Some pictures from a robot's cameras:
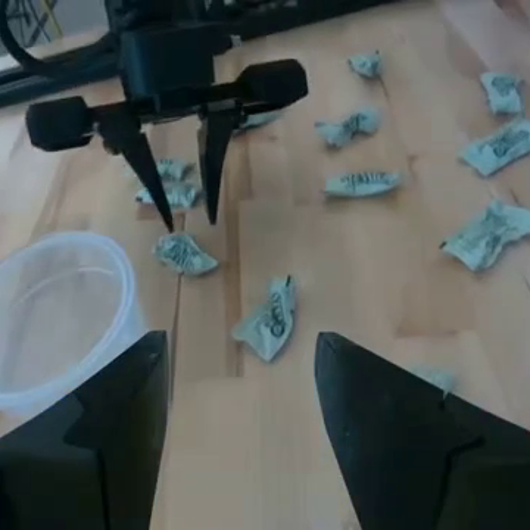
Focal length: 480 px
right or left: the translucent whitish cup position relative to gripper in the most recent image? left
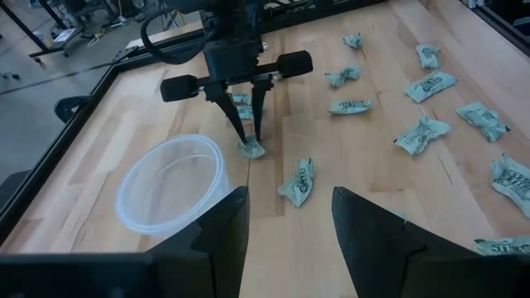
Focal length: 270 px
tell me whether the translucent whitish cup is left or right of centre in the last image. left
